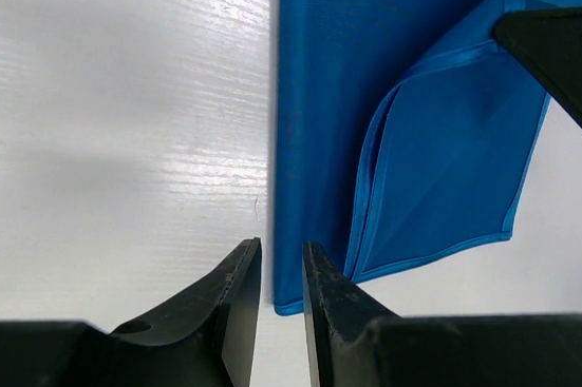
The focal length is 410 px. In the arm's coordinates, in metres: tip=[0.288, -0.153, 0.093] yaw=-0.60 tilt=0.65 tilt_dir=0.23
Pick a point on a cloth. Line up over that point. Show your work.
Cloth: pixel (410, 118)
Spot straight below the gripper: (212, 175)
Error right in the picture ≈ 0.131 m
Error up in the picture ≈ 0.016 m
Picture right, in the arm's axes = (cos(yaw), sin(yaw)) = (cos(-0.60), sin(-0.60)) = (0.825, -0.565)
Picture up, in the arm's axes = (-sin(yaw), cos(yaw)) = (0.565, 0.825)
Move = error right × picture right + error up × picture up = 0.131 × (0.825, -0.565) + 0.016 × (0.565, 0.825) = (0.117, -0.061) m
New position = tip + move = (0.288, -0.153) + (0.117, -0.061) = (0.405, -0.214) m
Length of the move = √(0.117² + (-0.061)²) = 0.132 m
Lined up already (within 0.02 m)? 0.132 ≥ 0.02, so no
